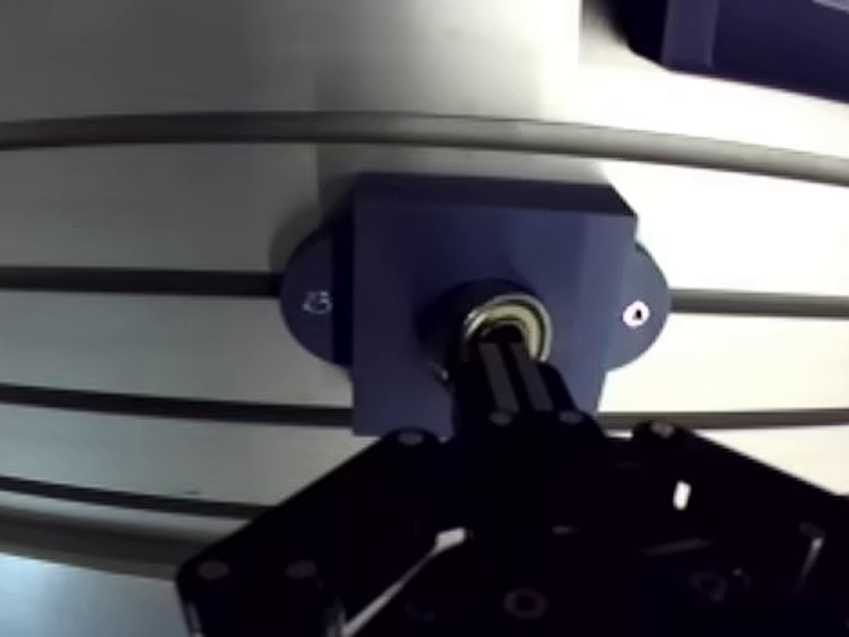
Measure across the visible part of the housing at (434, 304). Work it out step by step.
Actual span ≈ 11.9 cm
Opposite edges: (281, 304), (670, 304)
Apparent span = 670 − 281 = 389 px
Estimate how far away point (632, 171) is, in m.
0.193
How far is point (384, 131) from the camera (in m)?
0.195
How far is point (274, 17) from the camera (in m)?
0.175
